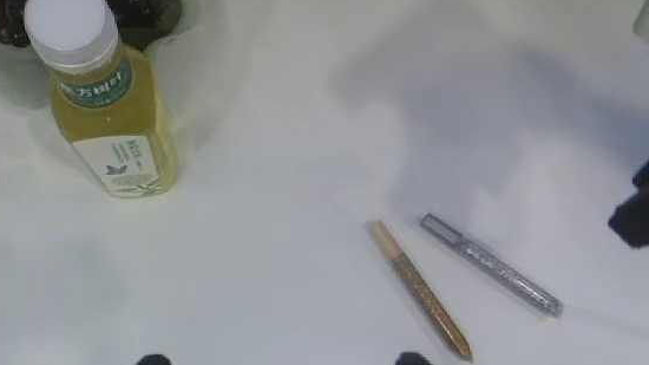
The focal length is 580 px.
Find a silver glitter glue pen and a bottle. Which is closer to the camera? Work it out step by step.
Silver glitter glue pen: pixel (511, 278), depth ≈ 45.9 cm
Bottle: pixel (107, 109), depth ≈ 32.3 cm
Compare the depths: 32.3 < 45.9
Closer: bottle
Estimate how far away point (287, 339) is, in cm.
44.7
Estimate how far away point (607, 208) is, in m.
0.485
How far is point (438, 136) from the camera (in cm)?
49.0
